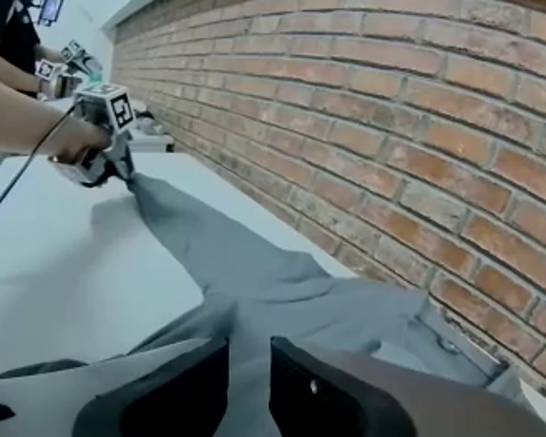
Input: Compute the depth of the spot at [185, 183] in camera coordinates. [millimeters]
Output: 622 millimeters
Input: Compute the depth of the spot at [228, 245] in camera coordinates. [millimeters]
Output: 410 millimeters
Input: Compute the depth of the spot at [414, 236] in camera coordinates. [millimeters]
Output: 438 millimeters
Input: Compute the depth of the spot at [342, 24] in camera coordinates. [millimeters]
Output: 459 millimeters
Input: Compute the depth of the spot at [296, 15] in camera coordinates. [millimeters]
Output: 529 millimeters
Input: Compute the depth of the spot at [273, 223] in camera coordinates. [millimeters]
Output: 546 millimeters
